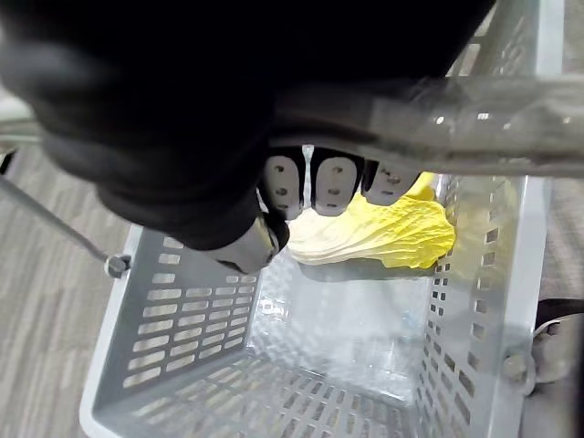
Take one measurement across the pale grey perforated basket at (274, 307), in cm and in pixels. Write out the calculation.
True size ≈ 27.7 cm
Endpoints: (108, 307), (536, 307)
Size in the image = 536 - 108 = 428 px
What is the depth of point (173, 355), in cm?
27.0
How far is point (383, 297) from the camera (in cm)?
32.3
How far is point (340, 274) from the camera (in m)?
0.35
